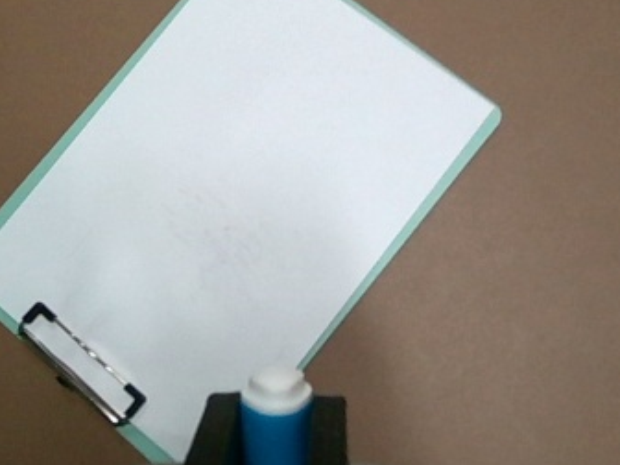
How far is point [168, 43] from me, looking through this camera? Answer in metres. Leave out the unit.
0.481
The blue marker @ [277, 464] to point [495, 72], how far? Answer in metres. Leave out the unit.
0.363
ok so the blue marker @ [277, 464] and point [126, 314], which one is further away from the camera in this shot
point [126, 314]
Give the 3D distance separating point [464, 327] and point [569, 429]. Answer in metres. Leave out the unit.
0.084
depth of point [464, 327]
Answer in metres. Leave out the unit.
0.441
